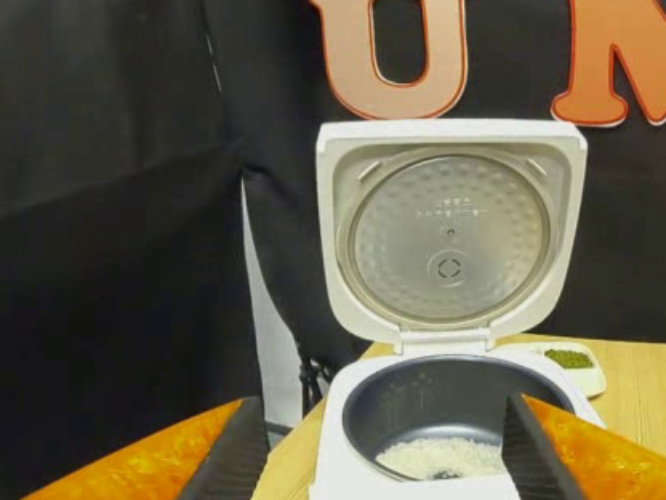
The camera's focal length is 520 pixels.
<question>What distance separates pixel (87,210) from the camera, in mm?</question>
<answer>It's about 741 mm away.</answer>
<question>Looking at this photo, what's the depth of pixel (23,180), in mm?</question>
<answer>Close to 630 mm.</answer>
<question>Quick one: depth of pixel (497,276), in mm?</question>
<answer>I'd estimate 504 mm.</answer>
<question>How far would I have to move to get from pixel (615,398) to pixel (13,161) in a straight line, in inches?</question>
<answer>Looks like 36.5 in.</answer>
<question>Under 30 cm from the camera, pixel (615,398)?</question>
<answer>no</answer>
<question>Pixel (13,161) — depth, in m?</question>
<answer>Approximately 0.614 m.</answer>
